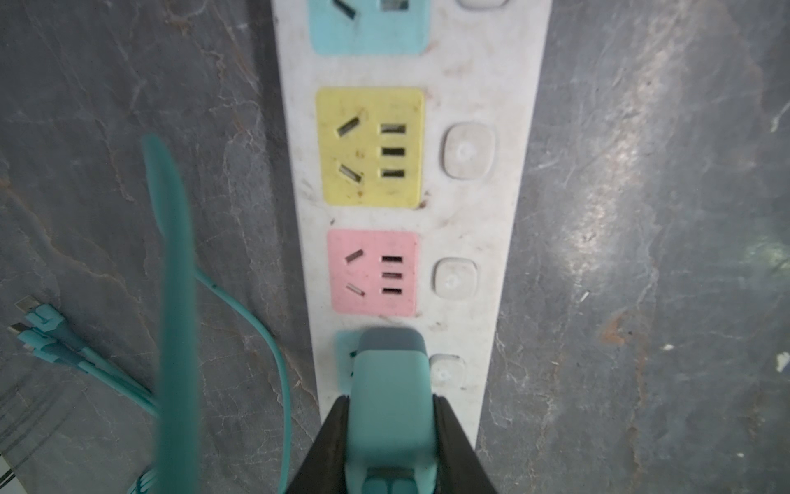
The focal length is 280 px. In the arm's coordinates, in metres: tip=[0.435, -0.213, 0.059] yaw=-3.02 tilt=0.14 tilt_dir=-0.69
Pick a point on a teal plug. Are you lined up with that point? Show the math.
Teal plug: at (391, 376)
Spot straight below the gripper: (402, 312)
Gap right in the image: about 0.000 m
Gap up in the image: about 0.013 m, after correcting for the viewing angle (in raw pixels, the point is below the landing spot)
Image right, in the arm's axes = (cos(yaw), sin(yaw)) = (cos(-3.02), sin(-3.02)) = (-0.993, -0.121)
Image up, in the arm's axes = (-sin(yaw), cos(yaw)) = (0.121, -0.993)
Move = gap right * image right + gap up * image up = 0.000 * (-0.993, -0.121) + 0.013 * (0.121, -0.993) = (0.002, -0.013) m
New position = tip + move = (0.435, -0.213) + (0.002, -0.013) = (0.437, -0.226) m
Length of the move = sqrt(0.002^2 + (-0.013)^2) = 0.013 m
Lined up (within 0.02 m)? 0.013 < 0.02, so yes
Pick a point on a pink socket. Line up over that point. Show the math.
Pink socket: at (372, 273)
Spot straight below the gripper: (402, 312)
Gap right in the image: about -0.010 m
Gap up in the image: about 0.035 m
Image right, in the arm's axes = (cos(yaw), sin(yaw)) = (cos(-3.02), sin(-3.02)) = (-0.993, -0.121)
Image up, in the arm's axes = (-sin(yaw), cos(yaw)) = (0.121, -0.993)
Move = gap right * image right + gap up * image up = -0.010 * (-0.993, -0.121) + 0.035 * (0.121, -0.993) = (0.014, -0.034) m
New position = tip + move = (0.435, -0.213) + (0.014, -0.034) = (0.449, -0.247) m
Length of the move = sqrt(0.014^2 + (-0.034)^2) = 0.037 m
Lined up to begin with (within 0.02 m)? 0.037 >= 0.02, so no
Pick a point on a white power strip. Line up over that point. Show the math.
White power strip: at (470, 213)
Spot straight below the gripper: (402, 312)
Gap right in the image: about 0.024 m
Gap up in the image: about 0.058 m
Image right, in the arm's axes = (cos(yaw), sin(yaw)) = (cos(-3.02), sin(-3.02)) = (-0.993, -0.121)
Image up, in the arm's axes = (-sin(yaw), cos(yaw)) = (0.121, -0.993)
Move = gap right * image right + gap up * image up = 0.024 * (-0.993, -0.121) + 0.058 * (0.121, -0.993) = (-0.017, -0.060) m
New position = tip + move = (0.435, -0.213) + (-0.017, -0.060) = (0.418, -0.273) m
Length of the move = sqrt((-0.017)^2 + (-0.060)^2) = 0.062 m
Lined up to begin with (within 0.02 m)? 0.062 >= 0.02, so no
